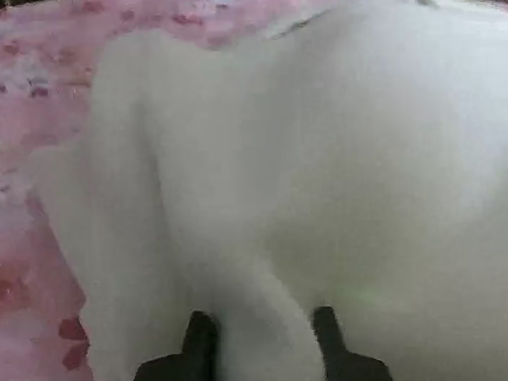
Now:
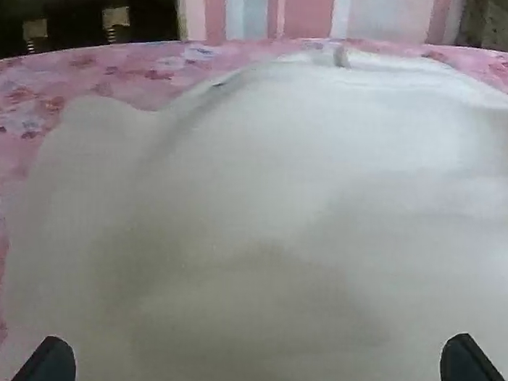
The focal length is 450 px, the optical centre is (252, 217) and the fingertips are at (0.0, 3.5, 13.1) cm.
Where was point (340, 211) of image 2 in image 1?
[496, 169]
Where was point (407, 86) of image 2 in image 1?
[497, 32]
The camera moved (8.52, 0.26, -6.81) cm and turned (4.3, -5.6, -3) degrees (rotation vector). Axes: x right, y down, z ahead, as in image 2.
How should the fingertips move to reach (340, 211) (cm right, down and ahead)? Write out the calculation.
In image 1: (496, 169)
Lens distortion: too large to triangulate
Estimated depth: about 22.1 cm
Right of the camera = (x - centre x) * depth / focal length = (340 - 252) * 22.1 / 450 = 4.3 cm
Down from the camera = (y - centre y) * depth / focal length = (211 - 217) * 22.1 / 450 = -0.3 cm
From the fingertips = (right, down, depth) - fingertips = (4.3, -0.3, 22.1) - (0.0, 3.5, 13.1) = (4.3, -3.8, 9.0) cm
Would closing now pinch that exact spot? no
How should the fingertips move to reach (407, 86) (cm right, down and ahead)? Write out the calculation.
In image 1: (497, 32)
Lens distortion: too large to triangulate
Estimated depth: about 29.8 cm
Right of the camera: about 11.1 cm
Down from the camera: about -9.3 cm
From the fingertips = (right, down, depth) - fingertips = (11.1, -9.3, 29.8) - (0.0, 3.5, 13.1) = (11.1, -12.8, 16.7) cm
Would closing now pinch that exact spot? no
